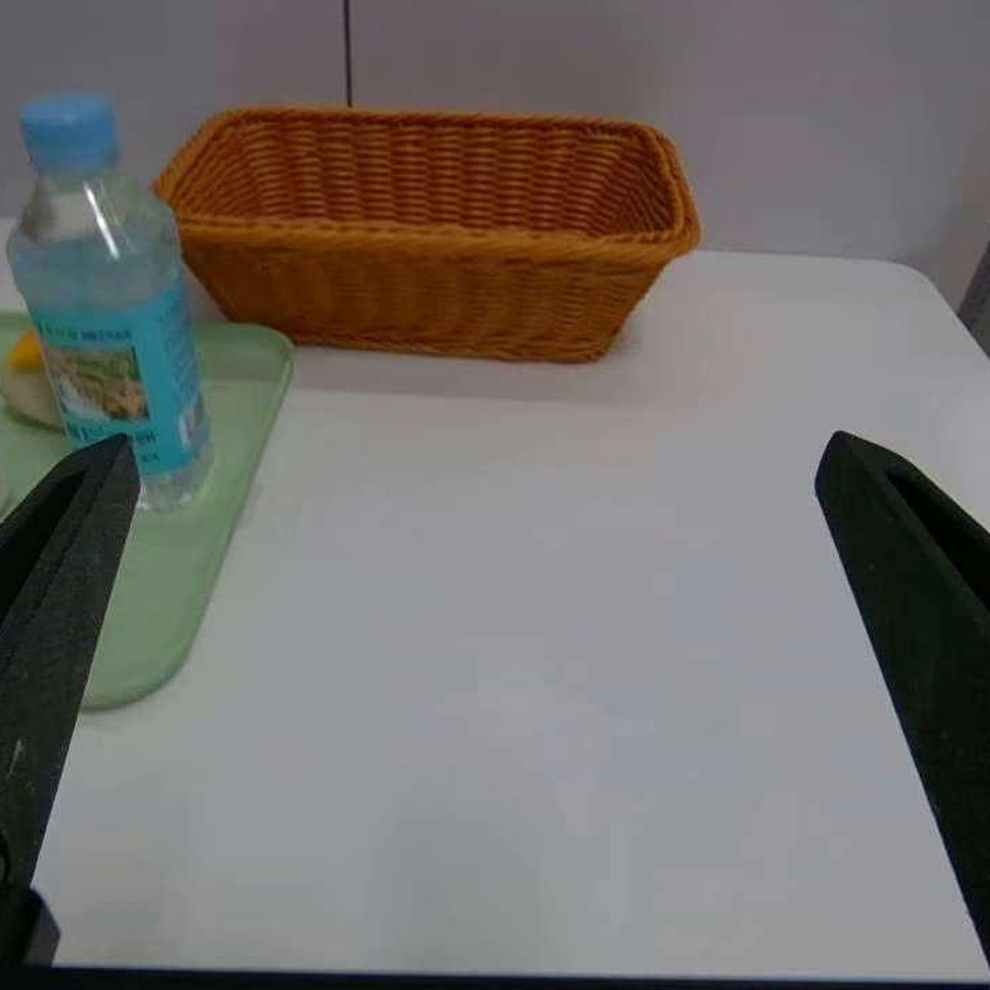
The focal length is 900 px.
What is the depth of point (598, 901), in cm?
27.4
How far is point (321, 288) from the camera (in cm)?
48.6
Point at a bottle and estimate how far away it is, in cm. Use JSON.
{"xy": [94, 249], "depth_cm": 33.2}
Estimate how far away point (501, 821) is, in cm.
29.5
